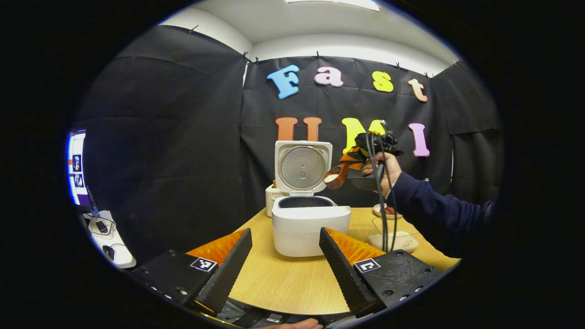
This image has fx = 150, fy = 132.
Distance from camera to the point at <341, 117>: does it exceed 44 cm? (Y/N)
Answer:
Y
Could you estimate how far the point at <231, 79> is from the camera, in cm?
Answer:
It's about 80 cm away.
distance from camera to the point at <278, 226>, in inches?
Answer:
Somewhere near 13 in.
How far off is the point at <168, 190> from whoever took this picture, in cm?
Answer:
It's about 51 cm away.
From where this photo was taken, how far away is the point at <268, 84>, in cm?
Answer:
The point at <268, 84> sits about 95 cm away.
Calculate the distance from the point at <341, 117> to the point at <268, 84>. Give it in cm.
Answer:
approx 63 cm
